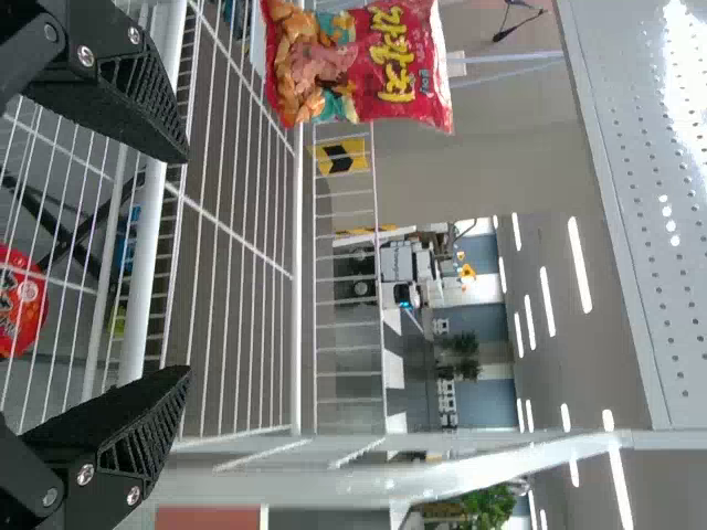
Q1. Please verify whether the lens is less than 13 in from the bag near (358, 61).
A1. no

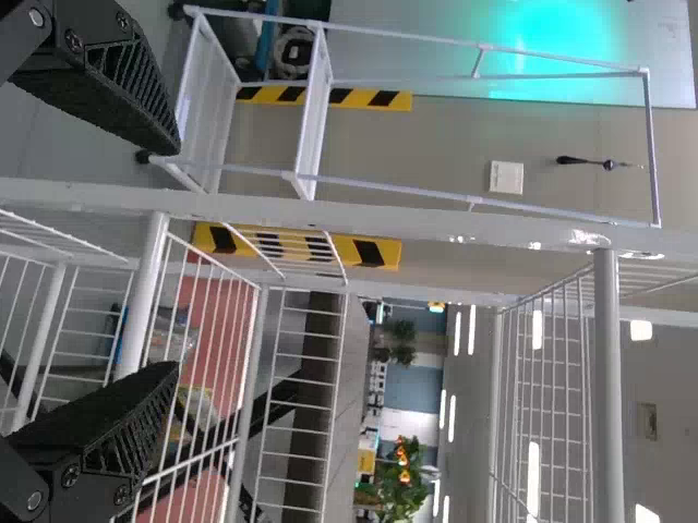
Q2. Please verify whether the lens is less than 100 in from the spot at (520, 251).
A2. yes

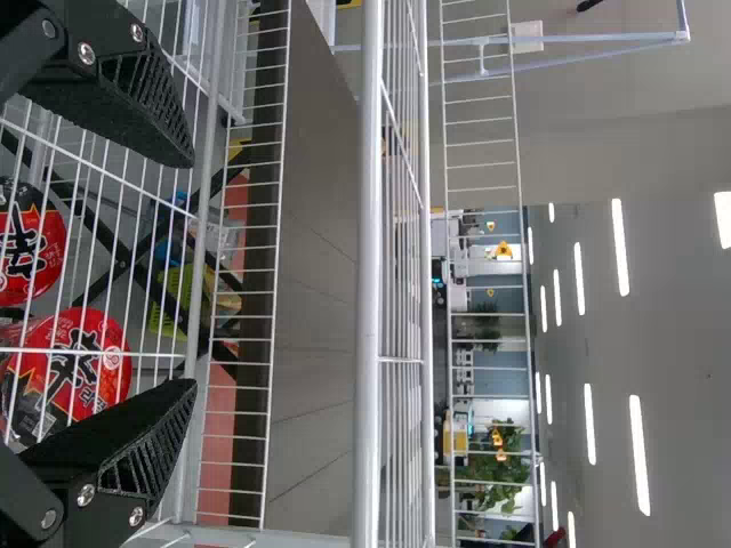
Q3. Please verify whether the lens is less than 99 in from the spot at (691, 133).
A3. yes

